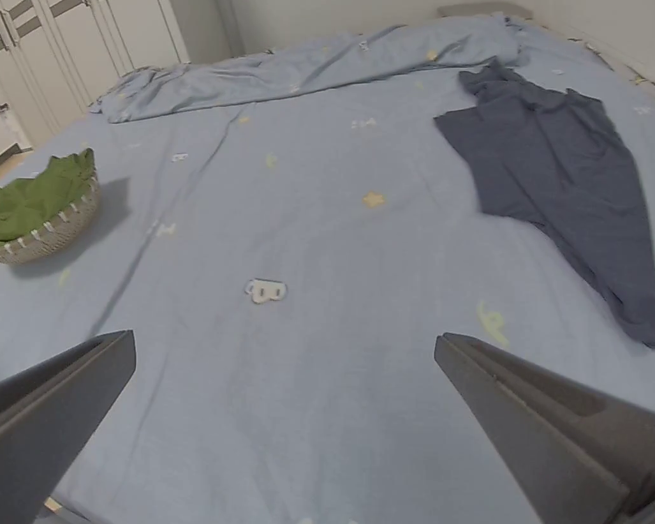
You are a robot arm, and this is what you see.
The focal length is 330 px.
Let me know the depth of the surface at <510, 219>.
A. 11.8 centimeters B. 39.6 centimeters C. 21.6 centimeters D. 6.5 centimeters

B

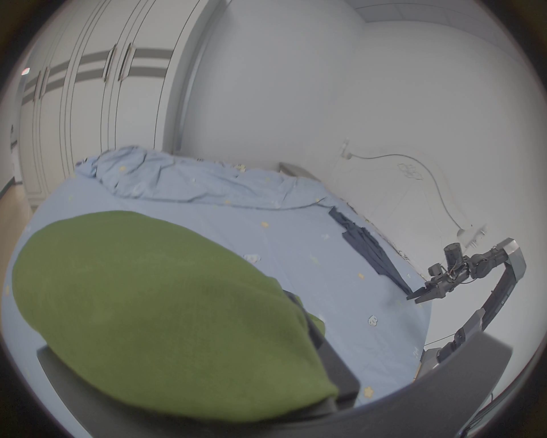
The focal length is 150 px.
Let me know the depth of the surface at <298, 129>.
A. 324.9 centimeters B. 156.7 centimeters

B

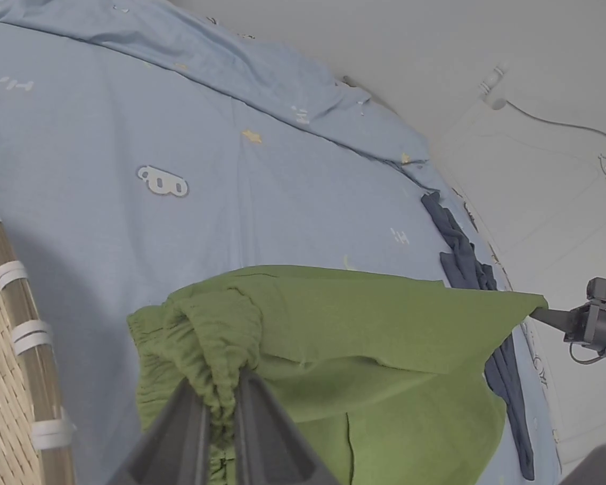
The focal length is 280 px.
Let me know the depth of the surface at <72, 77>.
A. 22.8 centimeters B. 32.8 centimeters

A

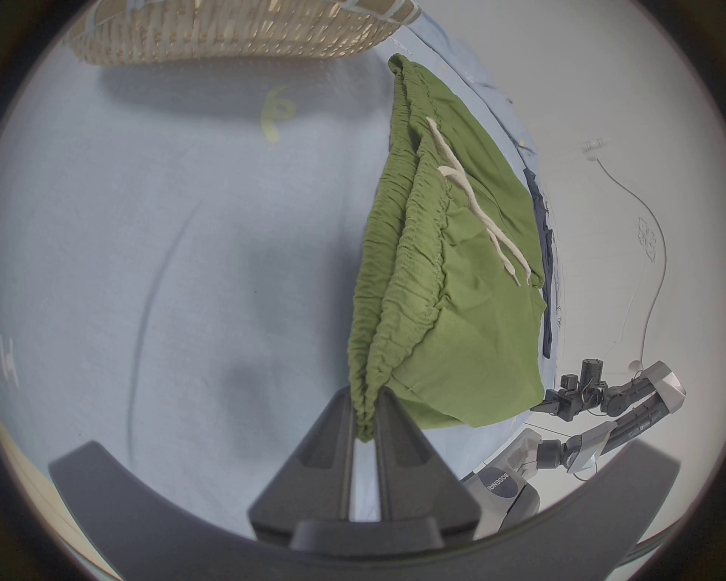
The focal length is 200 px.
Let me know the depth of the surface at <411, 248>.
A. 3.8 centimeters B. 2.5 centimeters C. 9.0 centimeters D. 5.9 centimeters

C

